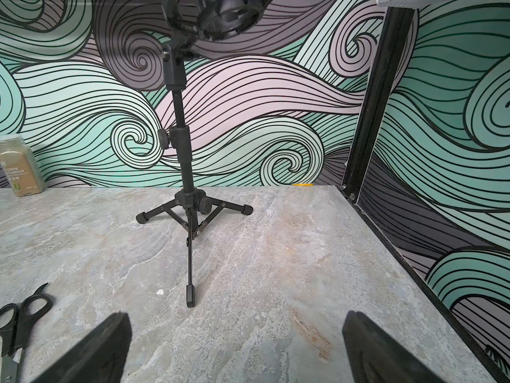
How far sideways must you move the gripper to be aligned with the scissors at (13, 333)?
Left: 22.0 cm.

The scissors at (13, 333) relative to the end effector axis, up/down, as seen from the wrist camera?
Down: 12.5 cm.

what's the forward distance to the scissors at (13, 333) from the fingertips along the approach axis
7.9 cm.

